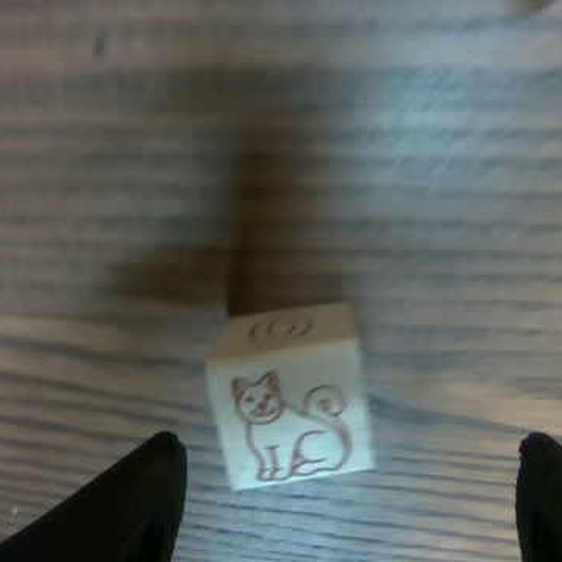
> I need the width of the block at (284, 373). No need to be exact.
3 cm
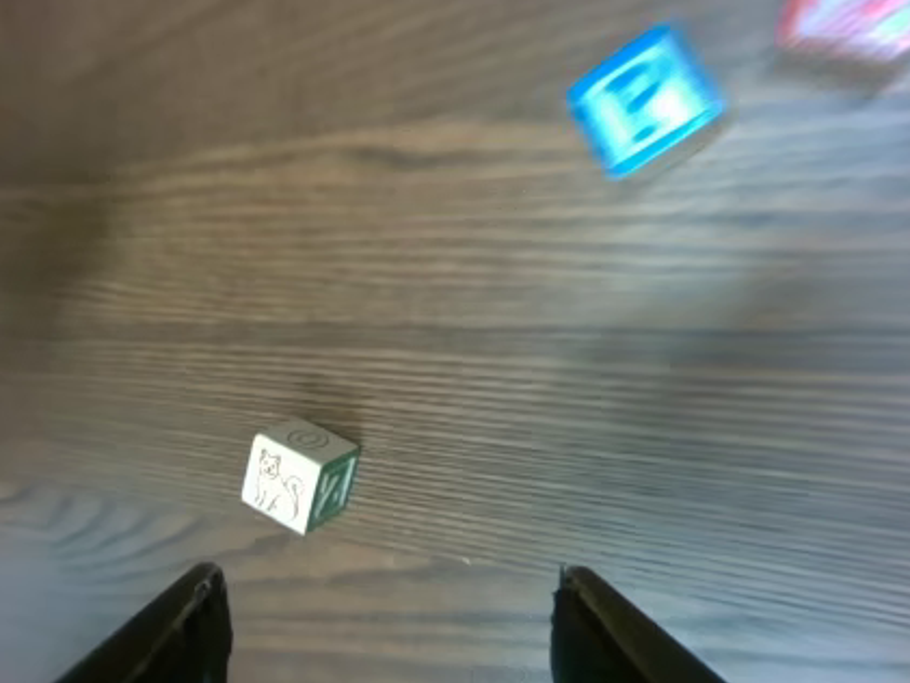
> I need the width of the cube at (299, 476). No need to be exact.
4 cm
